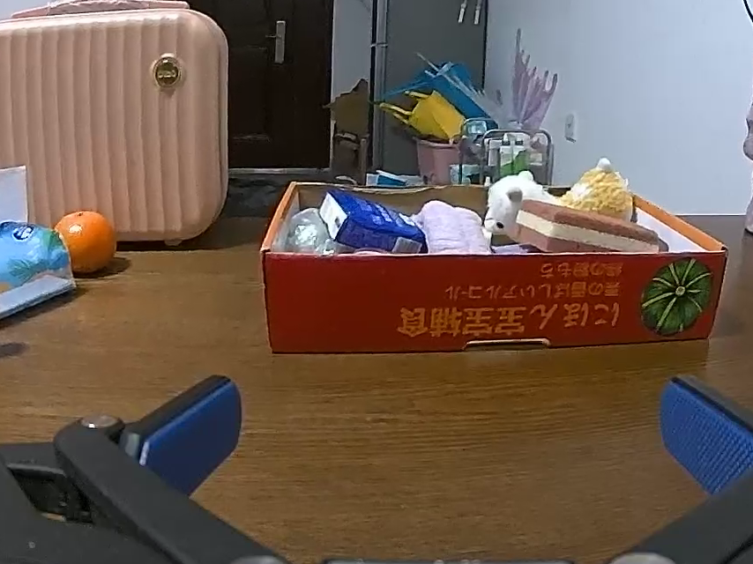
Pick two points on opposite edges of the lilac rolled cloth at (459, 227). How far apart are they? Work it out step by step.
Actual size ≈ 5.1 cm
Edge pixels: (419, 227), (483, 227)
Apparent size = 483 - 419 = 64 px
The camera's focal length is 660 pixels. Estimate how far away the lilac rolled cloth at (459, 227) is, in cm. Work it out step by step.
Distance = focal length × actual size / apparent size = 660 × 5.1 / 64 = 52.6 cm
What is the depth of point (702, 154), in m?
1.368
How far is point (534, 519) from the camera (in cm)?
27.7
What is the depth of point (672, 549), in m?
0.063
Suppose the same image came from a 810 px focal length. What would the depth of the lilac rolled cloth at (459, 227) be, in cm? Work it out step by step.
Distance = focal length × actual size / apparent size = 810 × 5.1 / 64 = 64.5 cm
